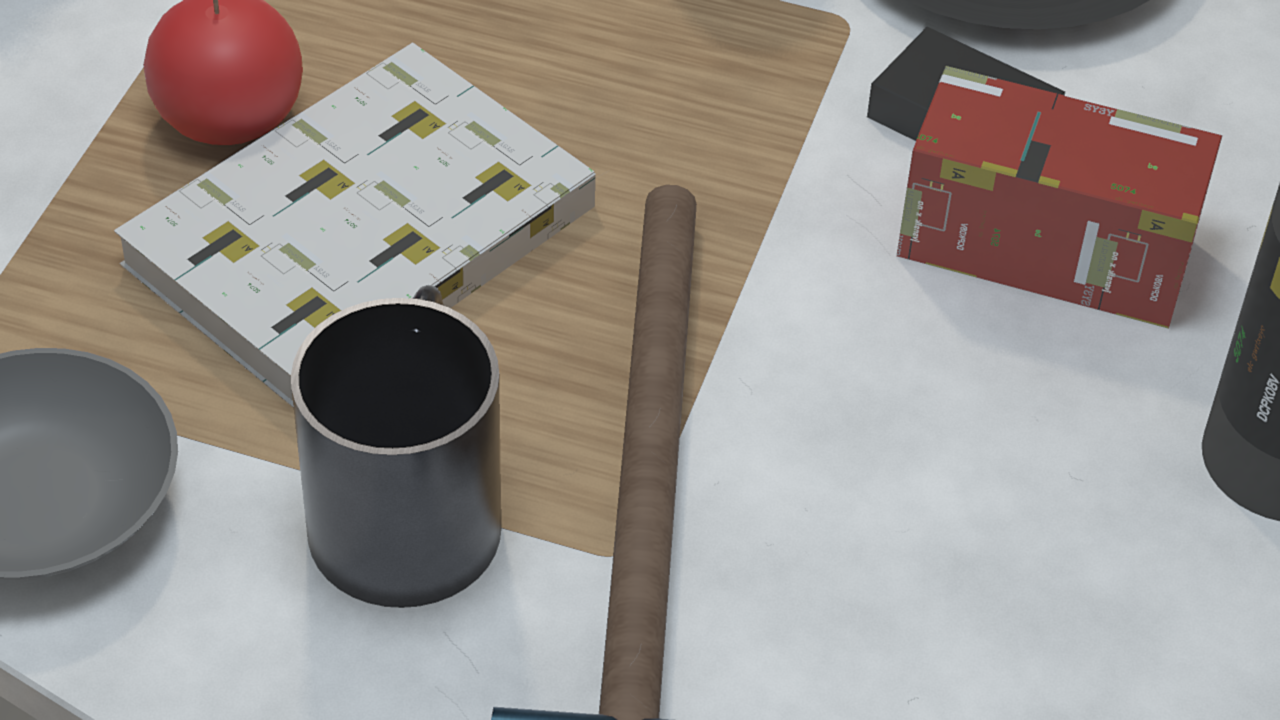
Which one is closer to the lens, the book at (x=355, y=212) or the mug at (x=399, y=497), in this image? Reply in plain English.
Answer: Going with the mug.
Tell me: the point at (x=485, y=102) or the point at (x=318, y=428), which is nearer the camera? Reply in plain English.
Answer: the point at (x=318, y=428)
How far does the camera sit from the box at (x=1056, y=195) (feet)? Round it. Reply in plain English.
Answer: Close to 4 feet.
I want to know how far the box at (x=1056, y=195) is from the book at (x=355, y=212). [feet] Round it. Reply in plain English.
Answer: About 1 foot, straight-line.
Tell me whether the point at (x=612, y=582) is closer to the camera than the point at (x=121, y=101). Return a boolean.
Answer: True
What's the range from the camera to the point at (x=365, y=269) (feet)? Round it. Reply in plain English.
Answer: Somewhere near 4 feet.
